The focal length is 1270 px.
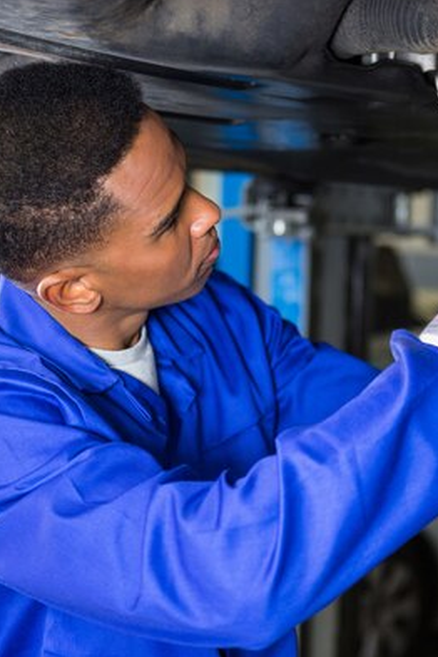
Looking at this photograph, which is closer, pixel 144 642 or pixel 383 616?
pixel 144 642

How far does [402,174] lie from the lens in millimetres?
2152

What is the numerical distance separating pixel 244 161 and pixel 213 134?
44cm

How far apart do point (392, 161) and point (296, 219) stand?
0.73 m

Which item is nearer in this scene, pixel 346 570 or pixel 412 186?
pixel 346 570

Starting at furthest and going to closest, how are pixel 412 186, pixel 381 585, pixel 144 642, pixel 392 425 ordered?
pixel 381 585
pixel 412 186
pixel 144 642
pixel 392 425

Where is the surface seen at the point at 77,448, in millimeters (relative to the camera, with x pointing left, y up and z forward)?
(118, -101, 1068)

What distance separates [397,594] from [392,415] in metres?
3.01

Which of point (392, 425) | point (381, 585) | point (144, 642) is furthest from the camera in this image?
point (381, 585)

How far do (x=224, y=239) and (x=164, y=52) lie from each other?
86.5 inches

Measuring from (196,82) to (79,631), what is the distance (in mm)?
569

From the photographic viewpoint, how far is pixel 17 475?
1.07 meters

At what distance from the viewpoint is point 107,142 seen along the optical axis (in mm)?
1119

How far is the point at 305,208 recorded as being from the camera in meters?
2.67

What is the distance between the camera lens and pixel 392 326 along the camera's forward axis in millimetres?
4156

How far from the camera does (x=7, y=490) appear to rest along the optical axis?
1.08 metres

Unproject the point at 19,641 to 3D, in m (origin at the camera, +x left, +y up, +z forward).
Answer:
(0.20, -0.32, 1.30)

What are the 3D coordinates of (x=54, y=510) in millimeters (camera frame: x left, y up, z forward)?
(134, -148, 1039)

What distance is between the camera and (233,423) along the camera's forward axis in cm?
140

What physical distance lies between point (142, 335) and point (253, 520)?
0.43 metres

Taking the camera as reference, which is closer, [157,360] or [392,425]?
[392,425]

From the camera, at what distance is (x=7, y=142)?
1.11 meters

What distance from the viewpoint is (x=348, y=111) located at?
146 cm
